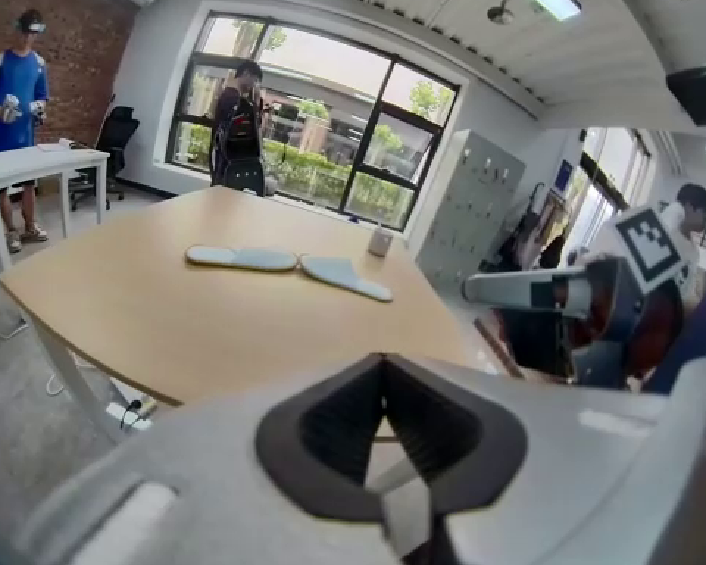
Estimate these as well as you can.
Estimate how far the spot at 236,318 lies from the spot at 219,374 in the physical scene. Somewhere around 0.4 feet.
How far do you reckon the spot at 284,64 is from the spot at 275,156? 3.9 feet
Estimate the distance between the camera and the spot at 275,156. Estimated at 8.1 feet.
